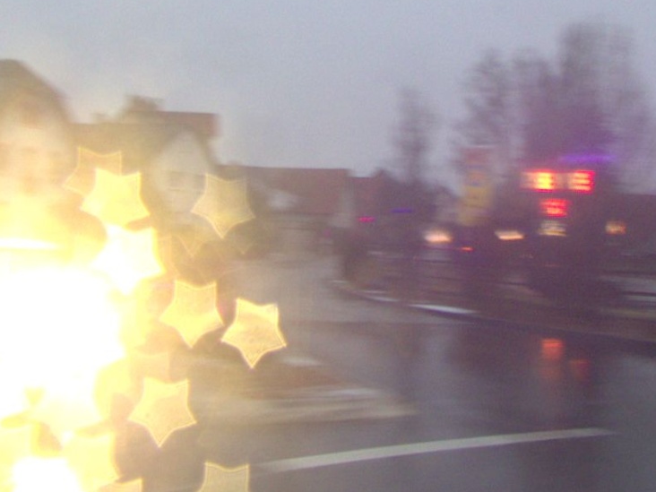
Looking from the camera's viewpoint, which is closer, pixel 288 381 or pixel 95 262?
pixel 288 381

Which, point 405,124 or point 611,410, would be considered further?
point 405,124

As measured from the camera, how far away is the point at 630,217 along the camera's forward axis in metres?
18.6

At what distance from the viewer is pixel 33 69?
4832cm

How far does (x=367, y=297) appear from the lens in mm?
27413

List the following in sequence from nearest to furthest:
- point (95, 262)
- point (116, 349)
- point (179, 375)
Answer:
point (179, 375) < point (116, 349) < point (95, 262)

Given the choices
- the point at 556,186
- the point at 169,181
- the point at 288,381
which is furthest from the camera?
the point at 169,181

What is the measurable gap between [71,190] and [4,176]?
6.10 meters

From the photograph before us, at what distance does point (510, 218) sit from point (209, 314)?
12050 millimetres

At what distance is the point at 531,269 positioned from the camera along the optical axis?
72.7 feet

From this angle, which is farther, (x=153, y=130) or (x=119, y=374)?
(x=153, y=130)

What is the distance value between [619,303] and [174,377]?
15.0m

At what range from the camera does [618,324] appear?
1822 centimetres

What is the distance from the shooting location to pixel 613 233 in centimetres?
1777

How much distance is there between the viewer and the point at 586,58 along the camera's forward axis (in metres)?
18.4

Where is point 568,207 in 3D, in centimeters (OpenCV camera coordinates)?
(471, -74, 1777)

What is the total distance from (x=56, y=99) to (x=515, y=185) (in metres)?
36.3

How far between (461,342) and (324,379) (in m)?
16.1

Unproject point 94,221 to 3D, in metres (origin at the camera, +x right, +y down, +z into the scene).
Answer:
(-13.35, -1.31, 50.18)

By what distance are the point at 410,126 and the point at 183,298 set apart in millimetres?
17583

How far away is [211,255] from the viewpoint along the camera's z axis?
47.7 ft

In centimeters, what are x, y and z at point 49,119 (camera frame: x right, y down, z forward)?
(-1574, -687, 4945)

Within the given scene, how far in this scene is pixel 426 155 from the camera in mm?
29587
